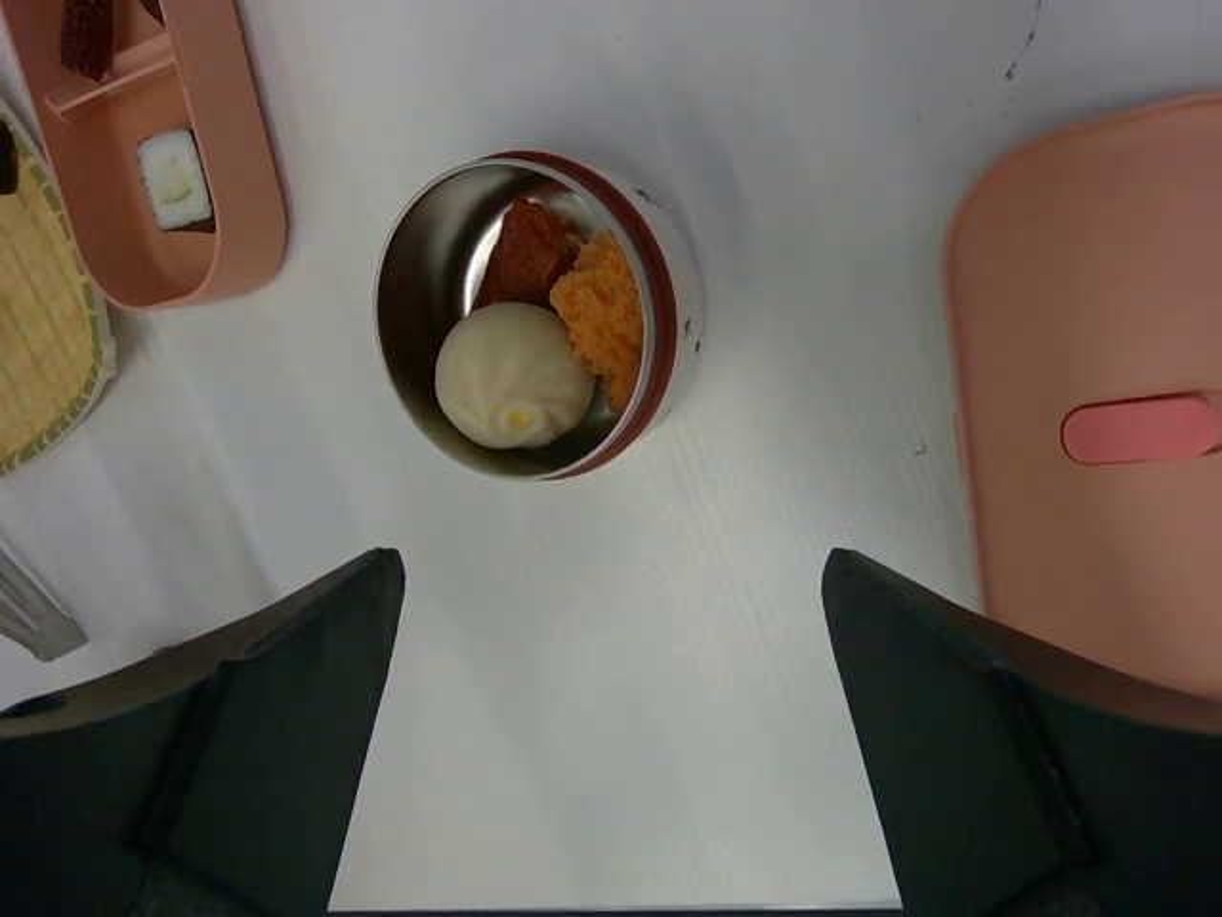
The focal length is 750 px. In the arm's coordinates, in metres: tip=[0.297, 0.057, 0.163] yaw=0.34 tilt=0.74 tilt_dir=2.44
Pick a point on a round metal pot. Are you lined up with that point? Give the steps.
Round metal pot: at (535, 316)
Spot straight below the gripper: (782, 427)
Offset right in the image ≈ -0.080 m
Offset up in the image ≈ 0.042 m
Image right, in the arm's axes = (cos(yaw), sin(yaw)) = (cos(0.34), sin(0.34)) = (0.943, 0.333)
Image up, in the arm's axes = (-sin(yaw), cos(yaw)) = (-0.333, 0.943)
Move = offset right · image right + offset up · image up = -0.080 · (0.943, 0.333) + 0.042 · (-0.333, 0.943) = (-0.089, 0.013) m
New position = tip + move = (0.297, 0.057) + (-0.089, 0.013) = (0.208, 0.070) m
Distance to move = √((-0.089)² + 0.013²) = 0.090 m
Lined up (within 0.02 m)? 0.090 ≥ 0.02, so no
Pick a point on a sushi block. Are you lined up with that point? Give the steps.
Sushi block: at (170, 174)
Spot straight below the gripper: (782, 427)
Offset right in the image ≈ -0.272 m
Offset up in the image ≈ 0.103 m
Image right, in the arm's axes = (cos(yaw), sin(yaw)) = (cos(0.34), sin(0.34)) = (0.943, 0.333)
Image up, in the arm's axes = (-sin(yaw), cos(yaw)) = (-0.333, 0.943)
Move = offset right · image right + offset up · image up = -0.272 · (0.943, 0.333) + 0.103 · (-0.333, 0.943) = (-0.291, 0.007) m
New position = tip + move = (0.297, 0.057) + (-0.291, 0.007) = (0.006, 0.064) m
Distance to move = √((-0.291)² + 0.007²) = 0.291 m
Lined up (within 0.02 m)? 0.291 ≥ 0.02, so no
